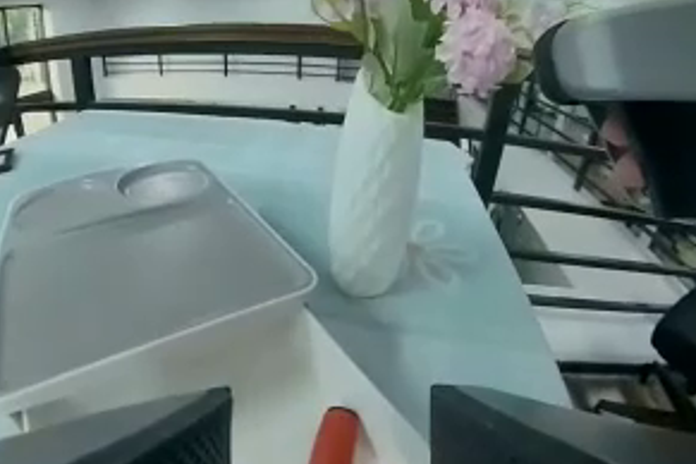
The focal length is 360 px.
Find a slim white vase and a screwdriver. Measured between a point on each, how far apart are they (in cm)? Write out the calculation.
Slim white vase: pixel (374, 187), depth ≈ 27.7 cm
Screwdriver: pixel (338, 434), depth ≈ 18.8 cm
Difference in the image plane ≈ 15.0 cm
Depth difference = 27.7 − 18.8 = 8.9 cm
Total distance = √(difference in the image plane² + depth difference²) = √(15.0² + 8.9²) = 17.4 cm
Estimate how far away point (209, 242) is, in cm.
25.8
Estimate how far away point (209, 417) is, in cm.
7.7
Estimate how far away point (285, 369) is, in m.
0.231
